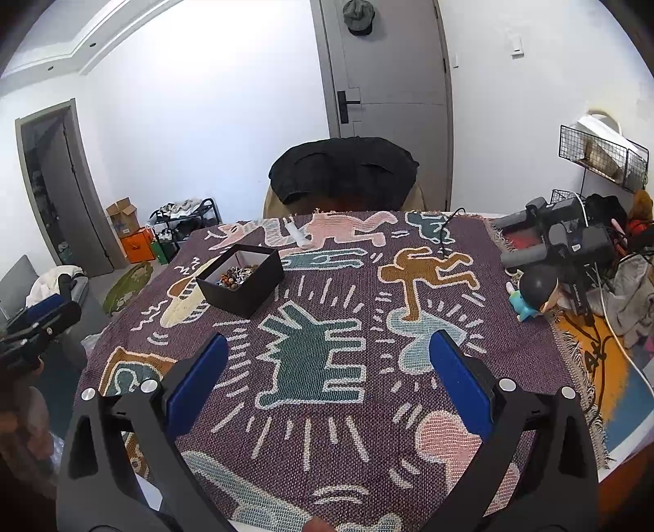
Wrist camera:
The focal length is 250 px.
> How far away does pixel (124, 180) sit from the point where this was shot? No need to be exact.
approximately 1.8 meters
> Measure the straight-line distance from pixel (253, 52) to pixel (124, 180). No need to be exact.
approximately 1.8 meters
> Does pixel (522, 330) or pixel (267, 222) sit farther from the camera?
pixel (267, 222)
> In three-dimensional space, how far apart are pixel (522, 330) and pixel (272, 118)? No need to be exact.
approximately 1.8 meters
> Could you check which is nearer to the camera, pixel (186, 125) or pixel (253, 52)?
pixel (253, 52)
